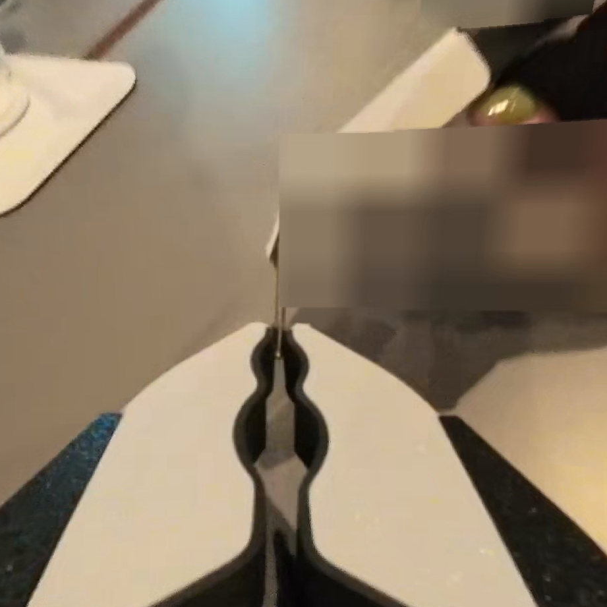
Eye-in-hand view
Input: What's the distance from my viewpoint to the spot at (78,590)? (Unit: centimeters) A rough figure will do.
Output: Close to 6 cm.
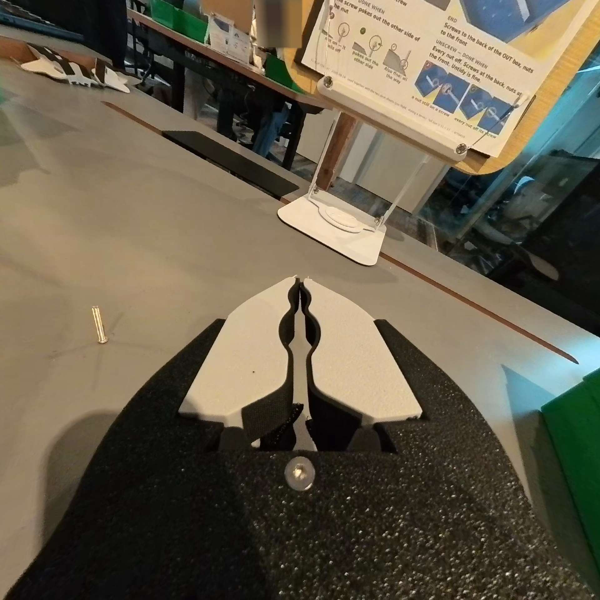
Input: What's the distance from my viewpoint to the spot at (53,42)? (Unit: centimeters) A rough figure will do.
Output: Close to 50 cm.
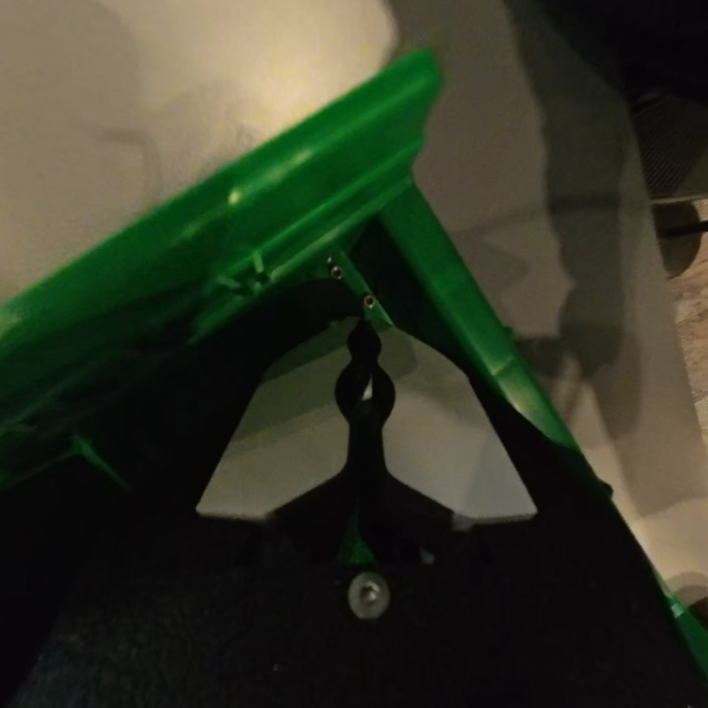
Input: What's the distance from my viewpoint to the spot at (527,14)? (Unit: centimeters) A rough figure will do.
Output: Close to 16 cm.
